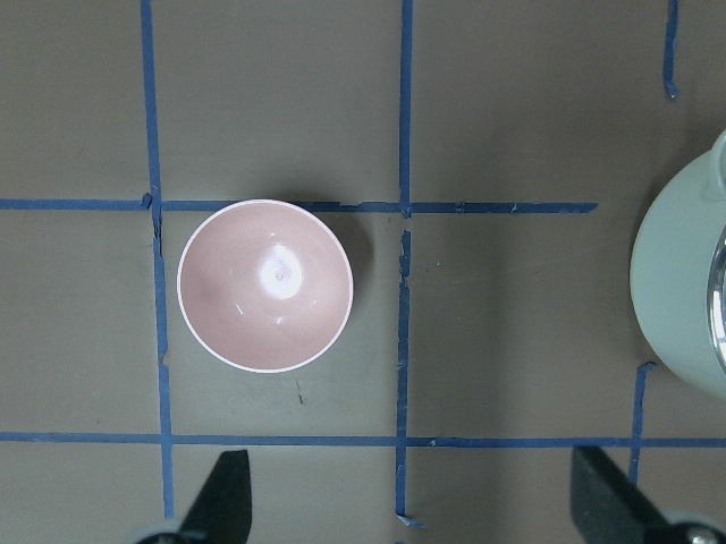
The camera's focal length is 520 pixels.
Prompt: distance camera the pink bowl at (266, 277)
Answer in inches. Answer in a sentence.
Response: The pink bowl at (266, 277) appears at a camera distance of 20 in.

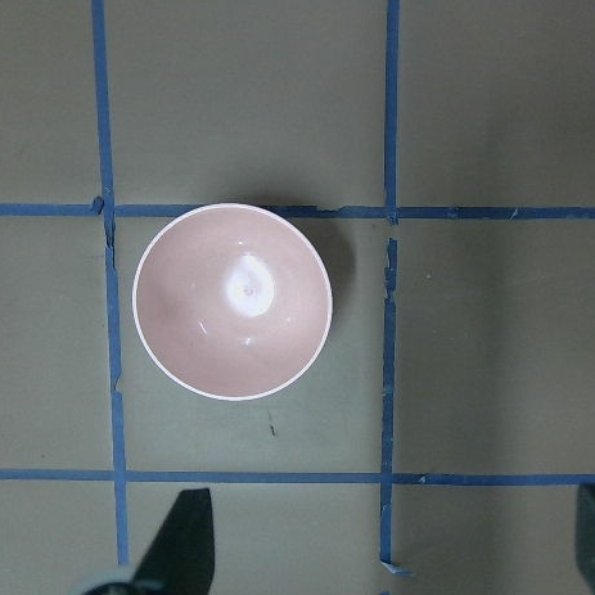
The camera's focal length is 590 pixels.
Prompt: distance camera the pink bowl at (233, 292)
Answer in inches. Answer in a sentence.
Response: The pink bowl at (233, 292) appears at a camera distance of 20 in.

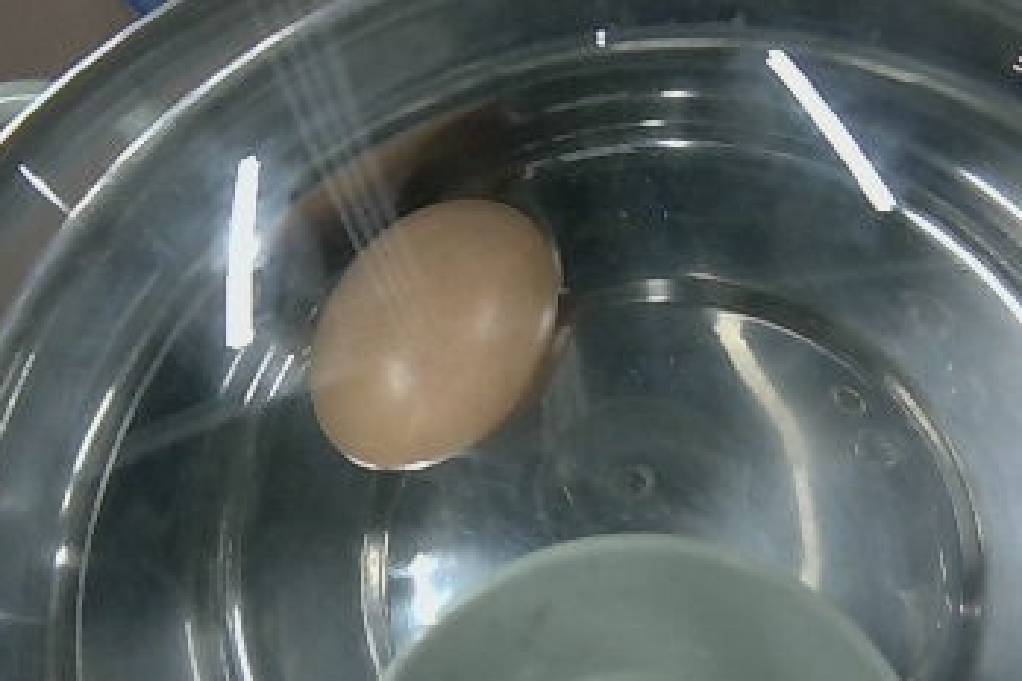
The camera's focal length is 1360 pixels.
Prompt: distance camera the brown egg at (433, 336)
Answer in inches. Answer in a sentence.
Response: The brown egg at (433, 336) appears at a camera distance of 10 in.

